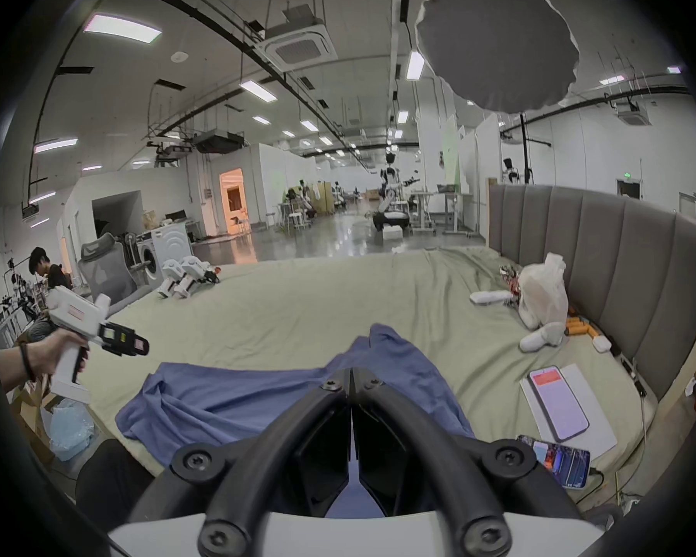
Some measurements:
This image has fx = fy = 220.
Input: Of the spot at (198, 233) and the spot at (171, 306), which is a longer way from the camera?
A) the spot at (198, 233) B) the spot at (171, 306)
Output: A) the spot at (198, 233)
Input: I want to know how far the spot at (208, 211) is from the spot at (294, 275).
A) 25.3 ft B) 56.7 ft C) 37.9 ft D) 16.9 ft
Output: A) 25.3 ft
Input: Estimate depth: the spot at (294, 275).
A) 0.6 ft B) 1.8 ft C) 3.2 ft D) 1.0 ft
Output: C) 3.2 ft
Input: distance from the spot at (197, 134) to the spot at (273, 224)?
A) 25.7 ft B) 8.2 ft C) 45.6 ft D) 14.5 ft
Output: D) 14.5 ft
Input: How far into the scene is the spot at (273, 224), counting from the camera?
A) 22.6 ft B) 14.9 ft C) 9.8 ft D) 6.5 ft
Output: A) 22.6 ft
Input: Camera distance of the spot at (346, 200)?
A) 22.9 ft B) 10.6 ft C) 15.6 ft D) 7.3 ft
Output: A) 22.9 ft
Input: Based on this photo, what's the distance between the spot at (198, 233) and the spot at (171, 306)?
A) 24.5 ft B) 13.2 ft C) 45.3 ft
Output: A) 24.5 ft
